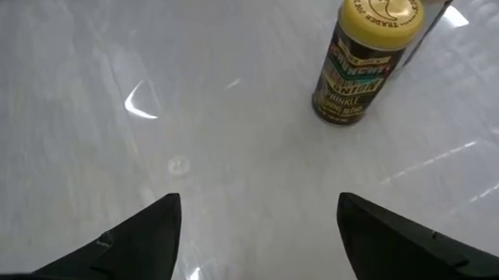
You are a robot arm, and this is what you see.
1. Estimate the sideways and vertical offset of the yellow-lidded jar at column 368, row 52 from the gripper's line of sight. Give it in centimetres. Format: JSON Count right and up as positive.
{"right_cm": 7.0, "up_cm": 5.0}
